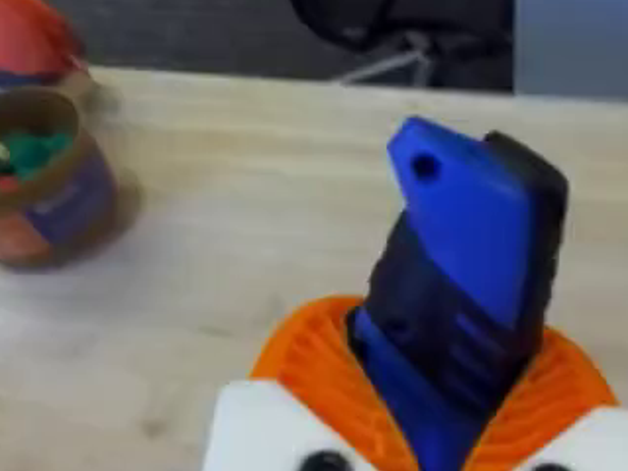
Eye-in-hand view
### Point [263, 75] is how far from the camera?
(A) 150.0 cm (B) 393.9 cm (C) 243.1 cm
C

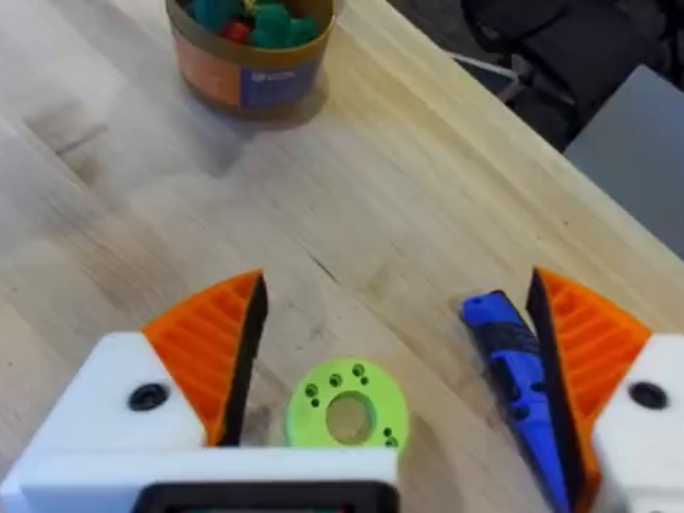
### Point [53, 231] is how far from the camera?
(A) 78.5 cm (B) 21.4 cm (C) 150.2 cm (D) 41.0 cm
D

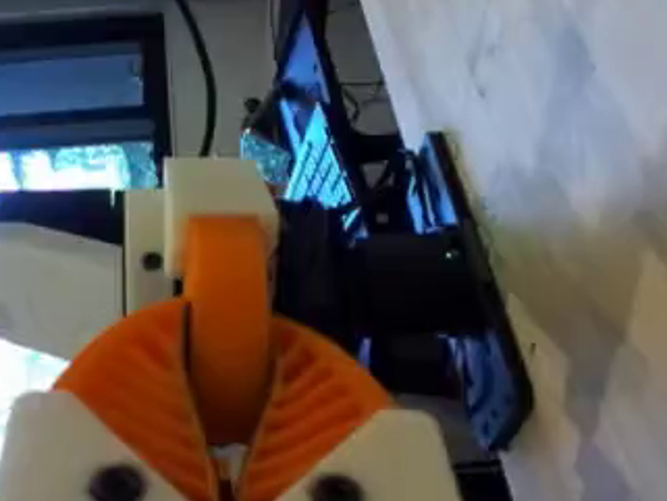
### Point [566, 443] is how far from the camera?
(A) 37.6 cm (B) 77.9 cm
A

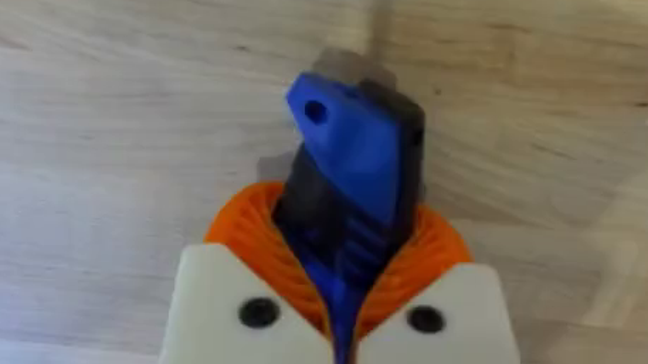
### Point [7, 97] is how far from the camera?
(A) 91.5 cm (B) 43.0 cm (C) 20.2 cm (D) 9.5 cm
C

